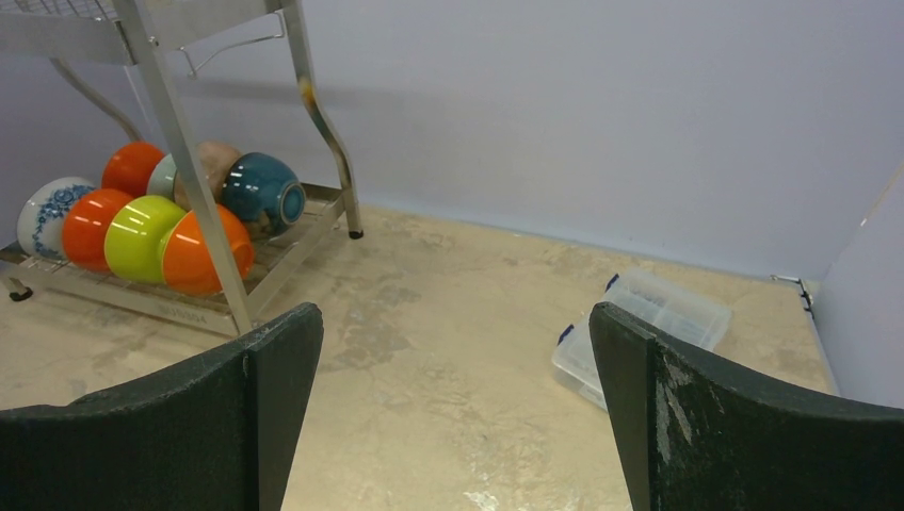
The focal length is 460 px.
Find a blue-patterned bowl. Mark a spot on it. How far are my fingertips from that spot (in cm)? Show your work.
Where the fingertips would meet: at (455, 310), depth ≈ 15.0 cm
Blue-patterned bowl: at (261, 188), depth ≈ 60.1 cm
Ahead = object depth - fingertip depth = 60.1 - 15.0 = 45.1 cm
Right of the fingertips ≈ -25.8 cm
Down from the fingertips ≈ -11.3 cm
Distance = √(ahead² + right² + down²) = √(45.1² + (-25.8)² + (-11.3)²) = 53.2 cm
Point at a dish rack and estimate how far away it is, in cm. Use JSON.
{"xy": [120, 32], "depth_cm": 31.9}
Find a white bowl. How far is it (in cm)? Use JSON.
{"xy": [161, 181], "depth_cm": 63.5}
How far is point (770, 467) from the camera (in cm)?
6.4
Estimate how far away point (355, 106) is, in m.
0.744
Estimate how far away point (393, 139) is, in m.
0.758
